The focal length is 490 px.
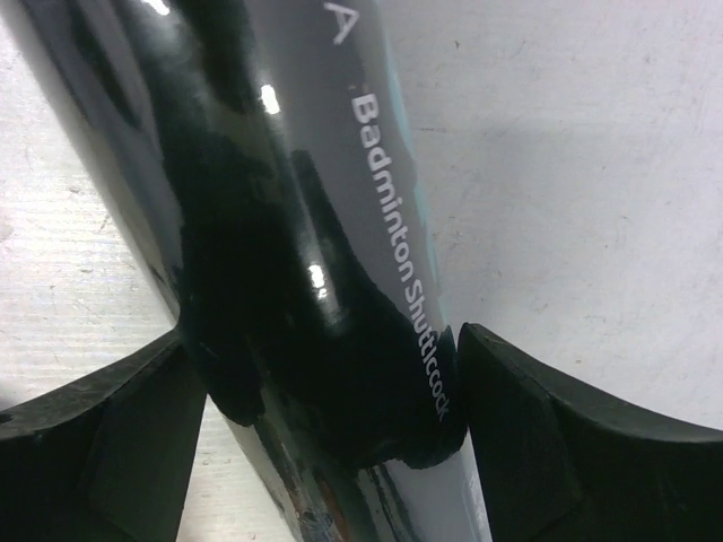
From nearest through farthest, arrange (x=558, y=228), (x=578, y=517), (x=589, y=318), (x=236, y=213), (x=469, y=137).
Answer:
(x=578, y=517) < (x=236, y=213) < (x=469, y=137) < (x=558, y=228) < (x=589, y=318)

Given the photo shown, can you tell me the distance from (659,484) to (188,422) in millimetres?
85

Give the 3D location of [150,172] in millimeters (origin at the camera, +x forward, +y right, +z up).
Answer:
(87, -38, 18)

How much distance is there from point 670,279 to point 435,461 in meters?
0.127

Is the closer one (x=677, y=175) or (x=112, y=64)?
(x=112, y=64)

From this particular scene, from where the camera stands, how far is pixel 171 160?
85 mm

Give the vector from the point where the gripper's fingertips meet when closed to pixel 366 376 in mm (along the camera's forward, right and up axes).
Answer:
(-46, 9, -4)

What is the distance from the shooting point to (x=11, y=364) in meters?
0.156

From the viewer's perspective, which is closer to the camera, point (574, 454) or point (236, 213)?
point (574, 454)

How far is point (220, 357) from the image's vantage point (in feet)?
0.336

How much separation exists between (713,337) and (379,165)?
18.6 cm

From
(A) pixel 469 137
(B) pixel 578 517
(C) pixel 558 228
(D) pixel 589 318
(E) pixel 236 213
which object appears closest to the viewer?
(B) pixel 578 517

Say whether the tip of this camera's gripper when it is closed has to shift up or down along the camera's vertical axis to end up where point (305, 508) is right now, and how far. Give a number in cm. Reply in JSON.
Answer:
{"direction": "down", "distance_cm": 4.0}

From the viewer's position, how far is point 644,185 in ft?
0.544

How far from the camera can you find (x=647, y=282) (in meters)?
0.186

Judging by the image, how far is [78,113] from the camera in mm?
91

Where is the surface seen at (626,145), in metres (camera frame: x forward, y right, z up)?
(0.158, 0.084, 0.040)

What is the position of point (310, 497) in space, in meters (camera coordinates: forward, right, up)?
(0.115, -0.012, -0.054)

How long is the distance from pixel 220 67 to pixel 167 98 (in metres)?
0.011

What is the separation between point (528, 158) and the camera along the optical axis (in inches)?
6.06

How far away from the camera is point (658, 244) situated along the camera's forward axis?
0.178 metres

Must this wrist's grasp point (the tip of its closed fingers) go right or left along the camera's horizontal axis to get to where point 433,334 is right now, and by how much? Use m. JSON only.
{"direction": "right", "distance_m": 0.025}

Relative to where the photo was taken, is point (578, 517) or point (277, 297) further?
point (277, 297)

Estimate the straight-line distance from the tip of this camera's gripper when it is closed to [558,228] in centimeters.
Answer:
8.4

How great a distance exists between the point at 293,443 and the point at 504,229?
0.099 metres

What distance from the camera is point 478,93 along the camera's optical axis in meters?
0.142

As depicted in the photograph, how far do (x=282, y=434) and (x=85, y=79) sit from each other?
0.080 m
